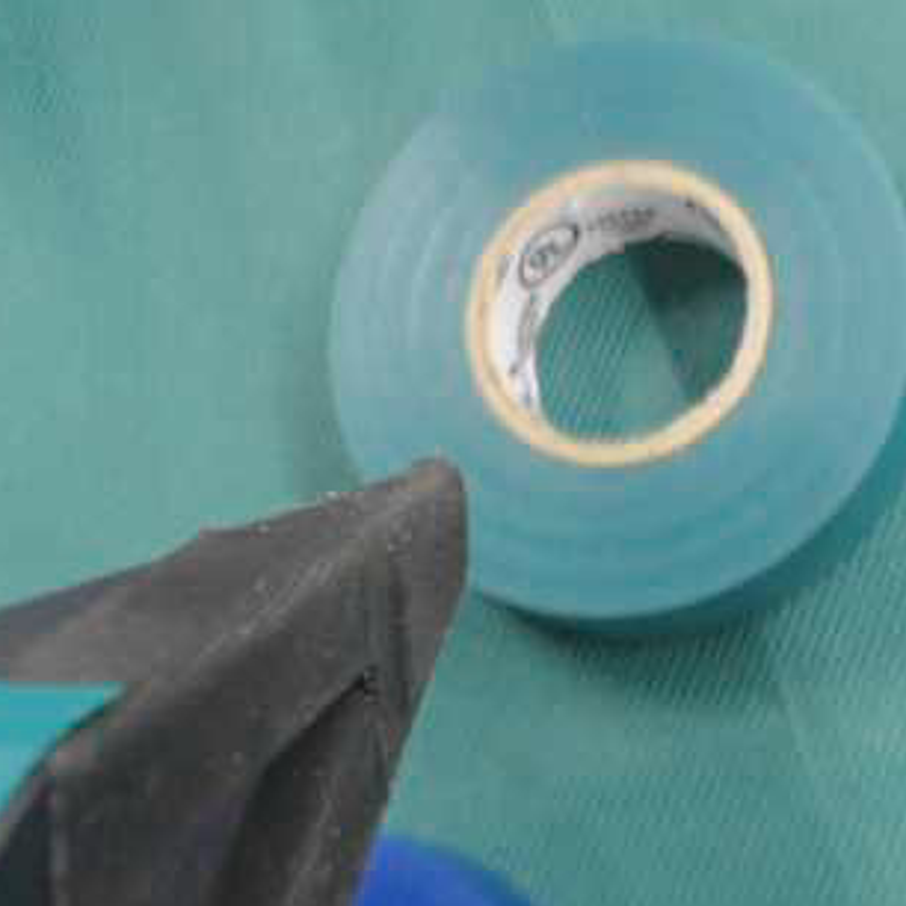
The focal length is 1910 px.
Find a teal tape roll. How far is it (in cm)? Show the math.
Position in the image: (593, 149)
Opposite edges: (624, 42), (624, 623)
Size in pixels = 623 - 42 = 581 px
Real size ≈ 7.0 cm
Distance from the camera = focal length * real size / size in pixels = 1910 * 7.0 / 581 = 23.0 cm
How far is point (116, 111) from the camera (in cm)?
26.4
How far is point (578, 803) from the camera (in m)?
0.23
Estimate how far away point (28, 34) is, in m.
0.27
